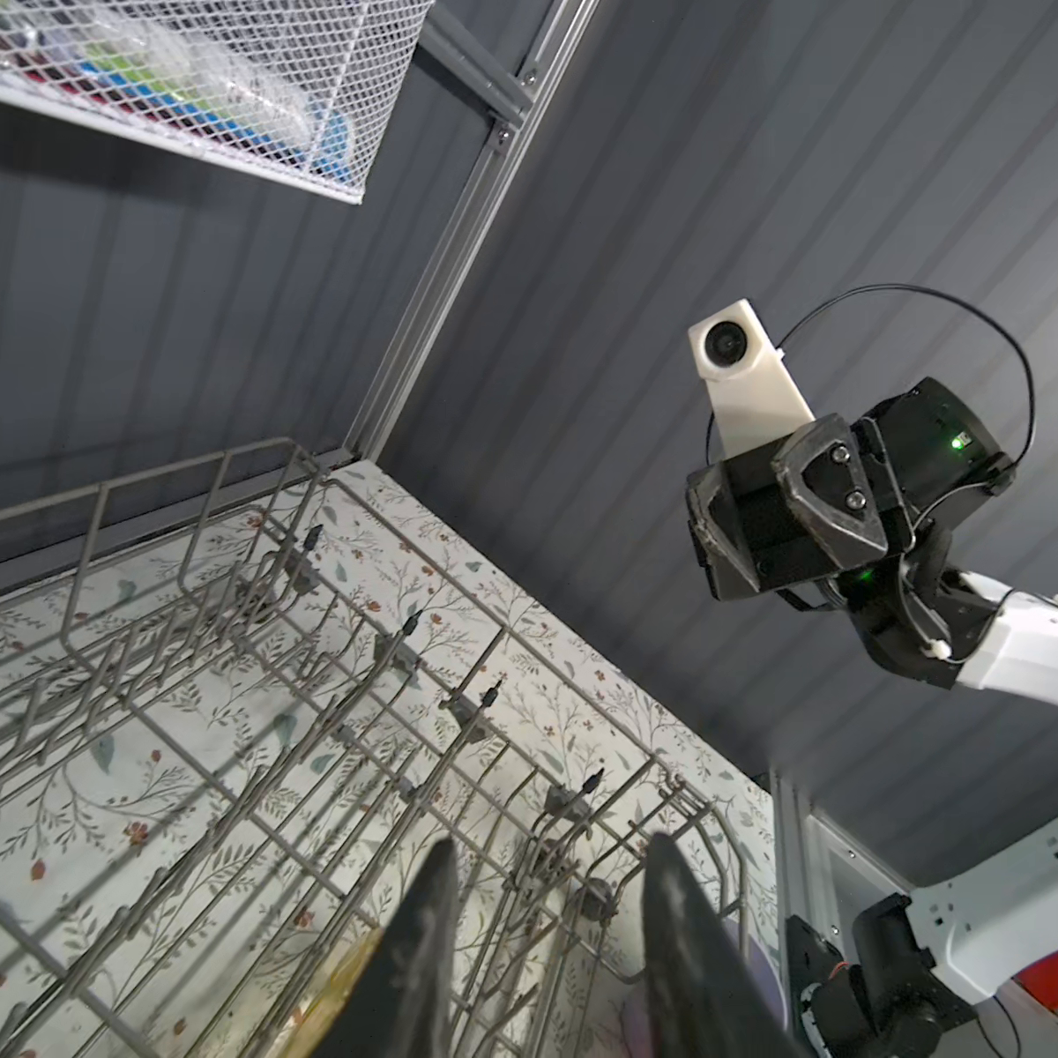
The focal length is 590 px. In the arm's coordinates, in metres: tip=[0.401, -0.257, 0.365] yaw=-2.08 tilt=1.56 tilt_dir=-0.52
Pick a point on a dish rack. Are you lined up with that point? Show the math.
Dish rack: pixel (228, 916)
Spot straight below the gripper: below the image
Offset right in the image ≈ -0.036 m
Offset up in the image ≈ 0.154 m
Image right, in the arm's axes = (cos(yaw), sin(yaw)) = (cos(-2.08), sin(-2.08)) = (-0.487, -0.873)
Image up, in the arm's axes = (-sin(yaw), cos(yaw)) = (0.873, -0.487)
Move = offset right × image right + offset up × image up = -0.036 × (-0.487, -0.873) + 0.154 × (0.873, -0.487) = (0.152, -0.044) m
Target = tip + move = (0.401, -0.257) + (0.152, -0.044) = (0.553, -0.301) m
Length of the move = √(0.152² + (-0.044)²) = 0.158 m
Lined up (within 0.02 m)? 0.158 ≥ 0.02, so no
